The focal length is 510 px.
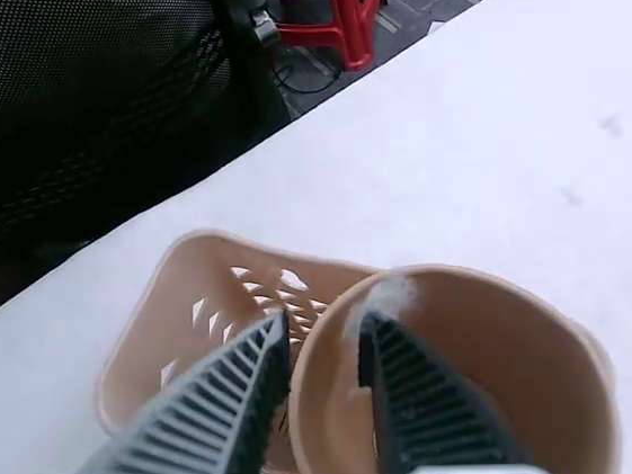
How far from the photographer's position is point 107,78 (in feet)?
1.810

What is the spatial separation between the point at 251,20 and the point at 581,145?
434 mm

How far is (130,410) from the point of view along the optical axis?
0.582ft

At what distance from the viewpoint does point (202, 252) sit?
0.646ft

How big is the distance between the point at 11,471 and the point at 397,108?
36.2 centimetres

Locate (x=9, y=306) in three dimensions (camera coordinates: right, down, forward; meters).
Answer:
(-0.227, 0.052, 0.380)

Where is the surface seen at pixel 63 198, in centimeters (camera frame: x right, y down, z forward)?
(-30.9, -4.7, 62.7)

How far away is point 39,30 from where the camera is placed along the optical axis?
0.468 m

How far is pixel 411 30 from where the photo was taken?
1.383 m

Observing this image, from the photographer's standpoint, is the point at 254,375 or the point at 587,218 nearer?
the point at 254,375

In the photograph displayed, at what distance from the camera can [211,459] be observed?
8.5cm

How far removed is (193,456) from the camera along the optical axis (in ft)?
0.280

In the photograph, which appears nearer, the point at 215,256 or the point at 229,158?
the point at 215,256

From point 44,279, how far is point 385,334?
13.54 inches

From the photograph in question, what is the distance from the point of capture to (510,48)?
404 mm

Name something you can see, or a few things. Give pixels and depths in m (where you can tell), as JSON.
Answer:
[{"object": "basket", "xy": [166, 310], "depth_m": 0.193}, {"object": "paper cup", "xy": [498, 355]}]

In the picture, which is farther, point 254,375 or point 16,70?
point 16,70

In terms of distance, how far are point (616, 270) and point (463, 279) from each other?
0.220m
